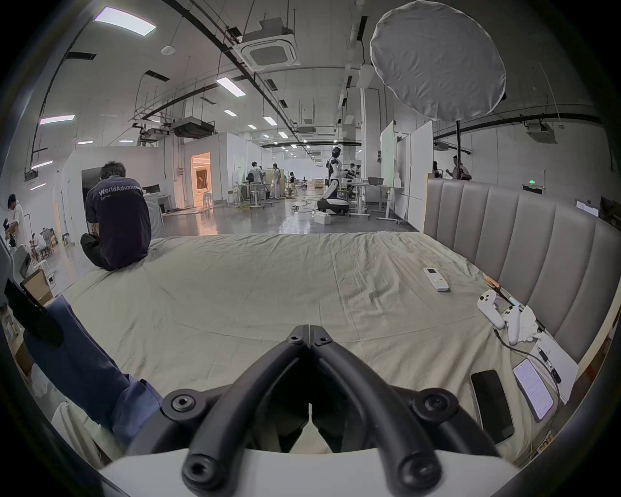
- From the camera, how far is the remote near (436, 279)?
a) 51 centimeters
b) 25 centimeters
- a) 51 centimeters
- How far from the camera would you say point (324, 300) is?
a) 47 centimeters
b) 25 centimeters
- a) 47 centimeters
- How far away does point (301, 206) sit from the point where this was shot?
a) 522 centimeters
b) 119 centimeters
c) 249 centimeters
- a) 522 centimeters
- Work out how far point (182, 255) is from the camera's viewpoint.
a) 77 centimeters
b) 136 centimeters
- a) 77 centimeters
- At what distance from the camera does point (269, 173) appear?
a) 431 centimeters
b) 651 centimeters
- b) 651 centimeters
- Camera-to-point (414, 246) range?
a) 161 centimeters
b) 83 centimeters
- b) 83 centimeters
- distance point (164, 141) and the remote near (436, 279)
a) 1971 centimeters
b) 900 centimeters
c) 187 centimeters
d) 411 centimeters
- b) 900 centimeters
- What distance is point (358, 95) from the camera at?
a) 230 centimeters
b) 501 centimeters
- b) 501 centimeters
